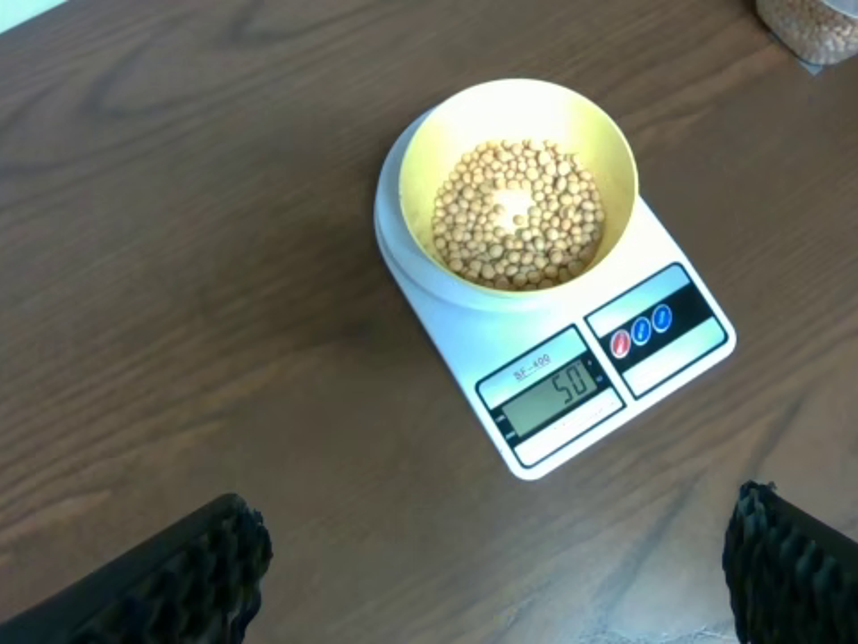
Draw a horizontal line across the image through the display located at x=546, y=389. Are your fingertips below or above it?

below

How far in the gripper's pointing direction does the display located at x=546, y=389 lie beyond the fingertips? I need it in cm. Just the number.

20.4

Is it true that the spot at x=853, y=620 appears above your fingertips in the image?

no

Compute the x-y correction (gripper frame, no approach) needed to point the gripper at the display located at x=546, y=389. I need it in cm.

right: 2.7 / down: 10.3

